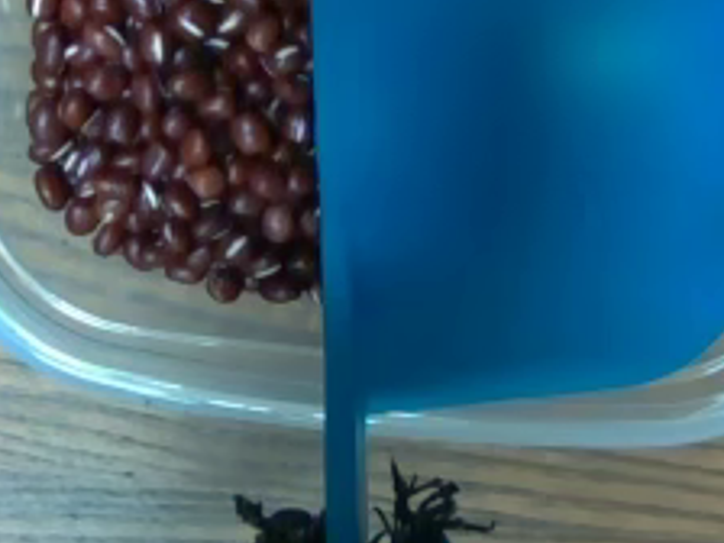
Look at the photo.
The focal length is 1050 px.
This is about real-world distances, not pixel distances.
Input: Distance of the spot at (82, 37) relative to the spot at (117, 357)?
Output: approx 5.4cm
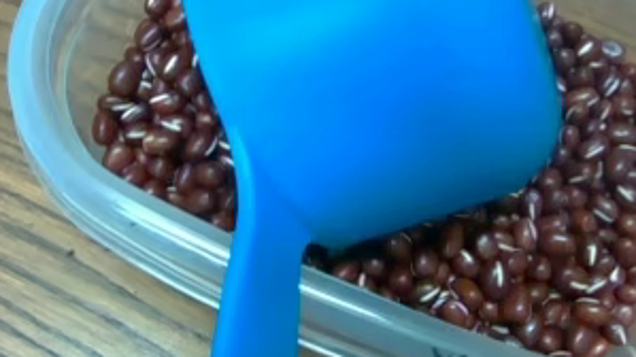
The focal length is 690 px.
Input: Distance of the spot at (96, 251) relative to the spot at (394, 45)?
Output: approx 11.9cm
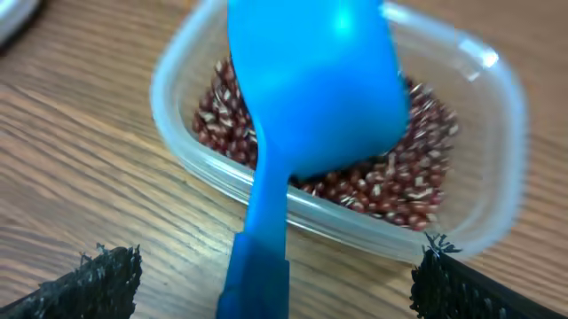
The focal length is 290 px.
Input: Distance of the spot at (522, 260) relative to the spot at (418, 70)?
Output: approx 13.7cm
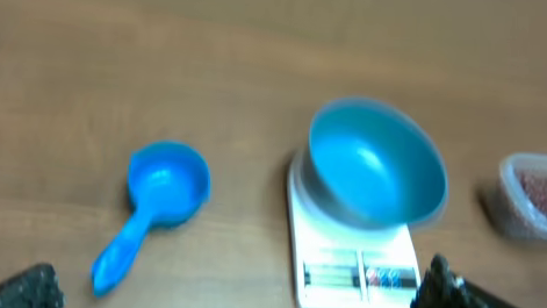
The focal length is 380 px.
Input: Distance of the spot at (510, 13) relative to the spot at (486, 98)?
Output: approx 16.3cm
